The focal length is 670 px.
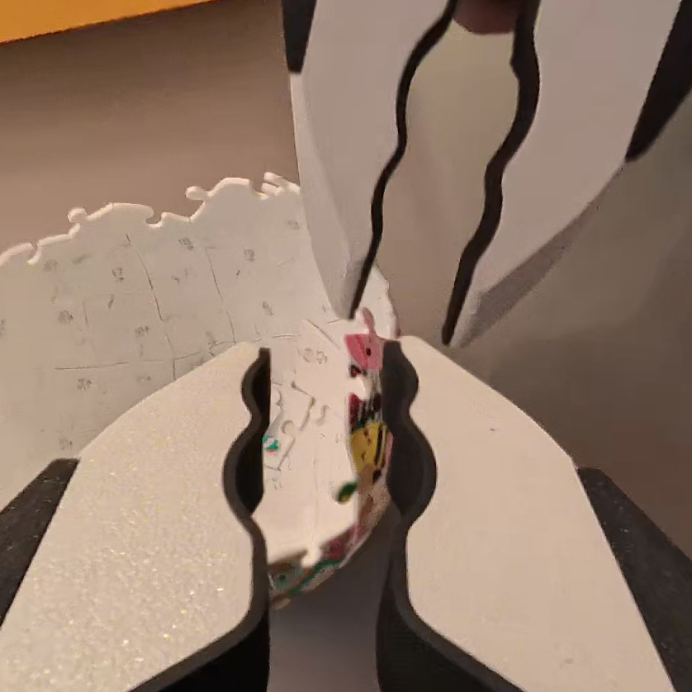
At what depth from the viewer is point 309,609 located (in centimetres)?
23.2

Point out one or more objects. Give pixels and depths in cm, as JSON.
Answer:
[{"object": "puzzle ball", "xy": [143, 329], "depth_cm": 22.6}]

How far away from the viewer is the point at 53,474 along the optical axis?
0.089m

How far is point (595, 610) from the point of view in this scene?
0.072m

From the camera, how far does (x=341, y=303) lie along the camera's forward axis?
16.2cm

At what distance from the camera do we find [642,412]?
23.8 centimetres

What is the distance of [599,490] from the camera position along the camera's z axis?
0.090 meters
